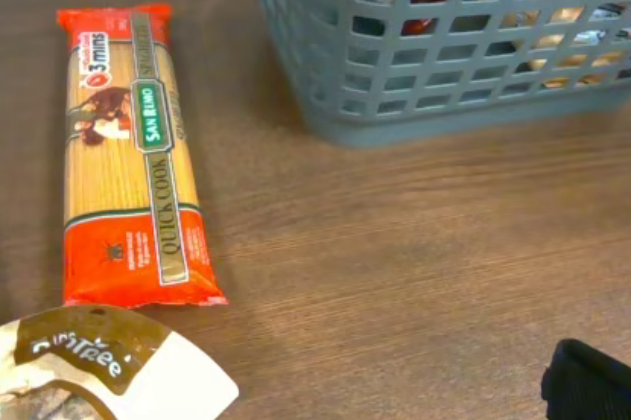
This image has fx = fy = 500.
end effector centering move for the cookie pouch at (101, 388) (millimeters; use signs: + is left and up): 86, -100
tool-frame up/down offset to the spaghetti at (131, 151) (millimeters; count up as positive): -49
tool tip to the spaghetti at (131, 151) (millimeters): 276
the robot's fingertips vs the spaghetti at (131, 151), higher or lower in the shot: lower
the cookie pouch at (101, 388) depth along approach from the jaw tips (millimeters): 87
